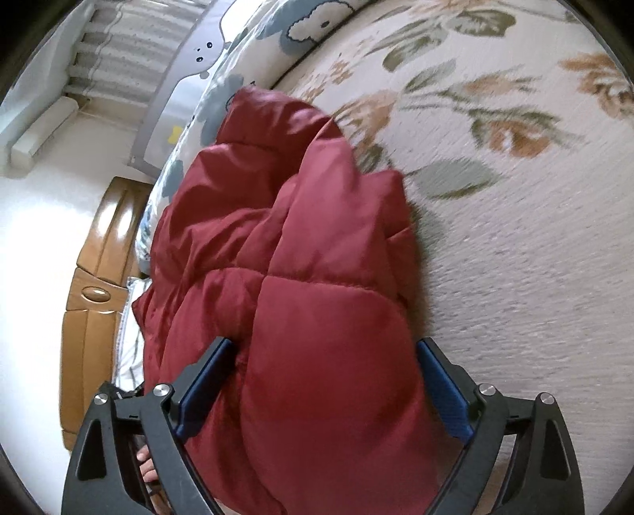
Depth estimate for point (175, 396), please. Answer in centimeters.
6.7 cm from the camera.
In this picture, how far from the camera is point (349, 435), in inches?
The camera is 3.1 in from point (349, 435).
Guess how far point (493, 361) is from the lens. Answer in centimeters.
Close to 8.5 cm.
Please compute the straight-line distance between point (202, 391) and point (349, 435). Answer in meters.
That's roughly 0.060 m.
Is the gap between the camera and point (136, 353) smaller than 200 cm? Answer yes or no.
Yes.
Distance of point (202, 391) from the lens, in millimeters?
It's roughly 79 mm from the lens.
